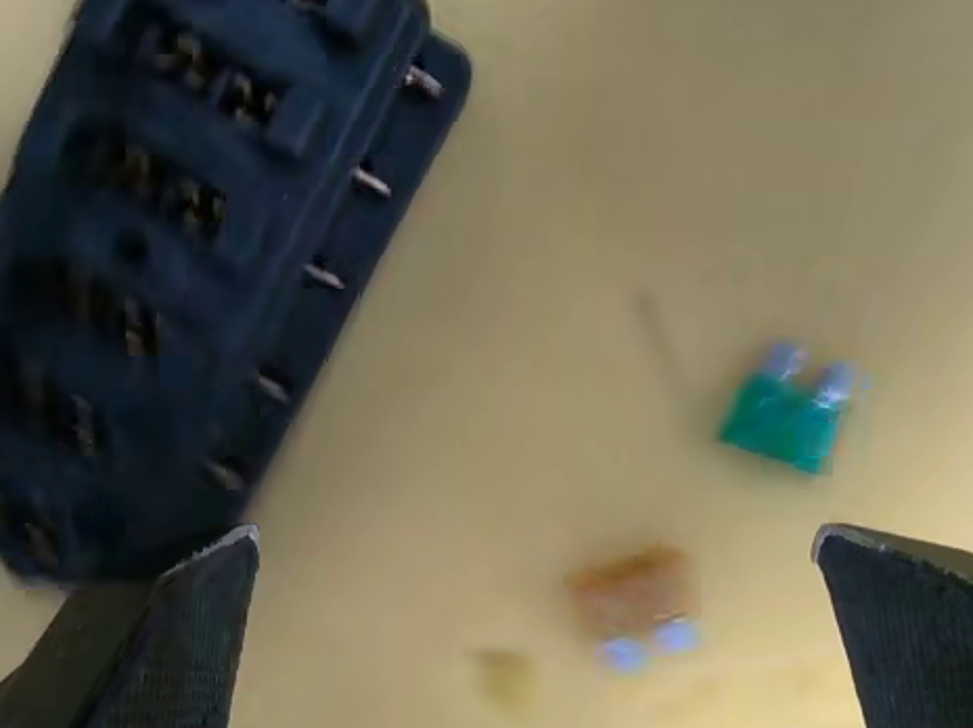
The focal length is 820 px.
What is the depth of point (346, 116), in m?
0.095
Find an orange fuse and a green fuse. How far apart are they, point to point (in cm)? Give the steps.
Orange fuse: pixel (632, 595), depth ≈ 13.0 cm
Green fuse: pixel (789, 411), depth ≈ 12.6 cm
Gap in the image plane ≈ 3.7 cm
Depth gap = 13.0 − 12.6 = 0.4 cm
Total distance = √(gap in the image plane² + depth gap²) = √(3.7² + 0.4²) = 3.7 cm
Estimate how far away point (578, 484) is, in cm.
12.7
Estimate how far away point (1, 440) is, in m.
0.099
